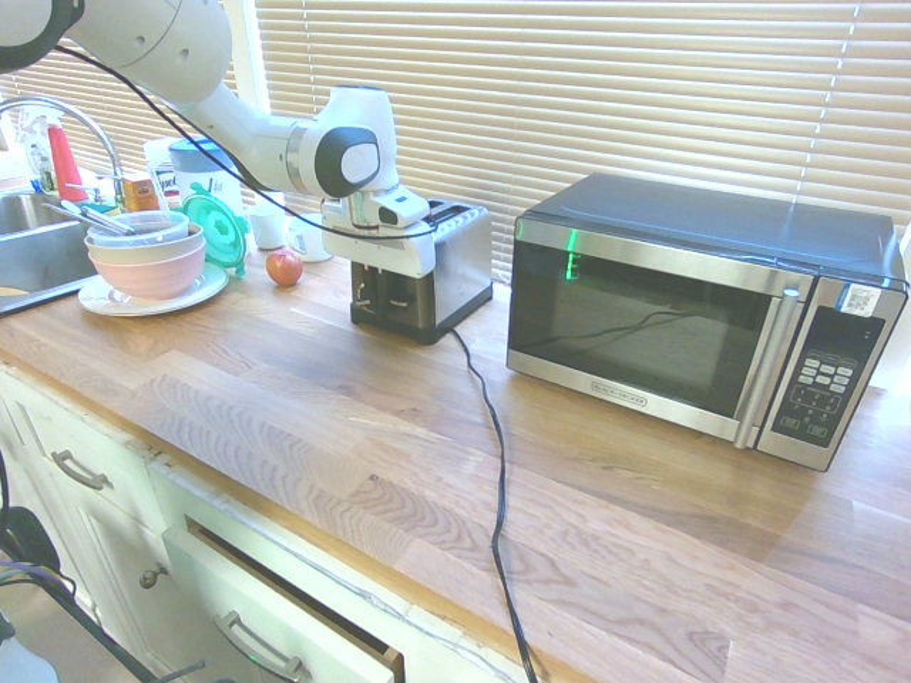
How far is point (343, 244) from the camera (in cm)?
86.4
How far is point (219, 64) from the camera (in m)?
0.504
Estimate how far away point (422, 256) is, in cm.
78.0
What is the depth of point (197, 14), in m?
0.466
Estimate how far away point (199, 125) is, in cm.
63.2
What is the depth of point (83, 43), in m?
0.450
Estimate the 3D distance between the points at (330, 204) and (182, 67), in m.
0.385
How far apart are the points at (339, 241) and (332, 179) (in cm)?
20.4
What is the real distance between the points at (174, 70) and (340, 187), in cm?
23.0
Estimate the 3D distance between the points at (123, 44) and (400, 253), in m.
0.419
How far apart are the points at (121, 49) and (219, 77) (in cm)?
8.5
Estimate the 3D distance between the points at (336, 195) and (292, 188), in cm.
6.3
